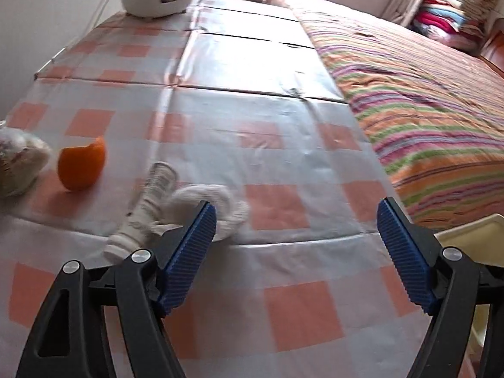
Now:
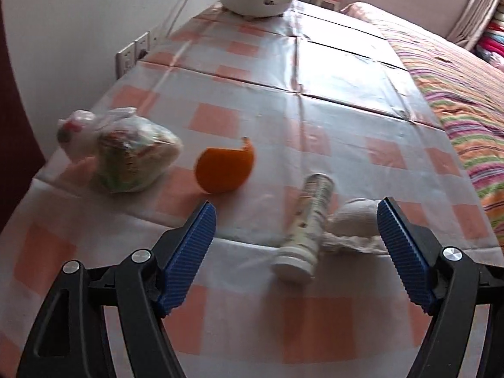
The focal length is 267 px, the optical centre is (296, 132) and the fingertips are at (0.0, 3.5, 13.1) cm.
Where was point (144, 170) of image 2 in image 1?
[18, 175]
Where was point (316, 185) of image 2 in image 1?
[153, 174]
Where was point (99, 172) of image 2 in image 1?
out of view
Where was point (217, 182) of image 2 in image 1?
[73, 179]
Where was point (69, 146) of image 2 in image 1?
out of view
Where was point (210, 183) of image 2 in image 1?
[68, 181]
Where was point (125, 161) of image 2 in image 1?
[2, 168]
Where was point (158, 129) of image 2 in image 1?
[28, 137]
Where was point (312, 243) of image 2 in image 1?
[135, 231]
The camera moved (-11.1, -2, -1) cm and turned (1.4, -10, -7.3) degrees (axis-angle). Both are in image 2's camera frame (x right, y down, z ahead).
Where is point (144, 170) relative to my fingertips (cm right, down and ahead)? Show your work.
Same point in image 1: (18, 175)
Lens distortion: too large to triangulate
Depth by eye ≈ 19.8 cm
Right of the camera ≈ -12.9 cm
Down from the camera ≈ 3.2 cm
From the fingertips = (right, down, depth) − fingertips = (-12.9, 3.2, 19.8) − (0.0, 3.5, 13.1) = (-12.9, -0.3, 6.7) cm
Between the fingers? no
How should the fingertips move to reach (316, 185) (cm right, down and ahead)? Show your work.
Same point in image 1: (153, 174)
Lens distortion: too large to triangulate
Depth by eye ≈ 24.0 cm
Right of the camera = (x − centre x) × depth ÷ focal length = (316 − 296) × 24.0 ÷ 267 = 1.8 cm
Down from the camera = (y − centre y) × depth ÷ focal length = (185 − 132) × 24.0 ÷ 267 = 4.8 cm
From the fingertips = (right, down, depth) − fingertips = (1.8, 4.8, 24.0) − (0.0, 3.5, 13.1) = (1.8, 1.3, 10.9) cm
Between the fingers? no
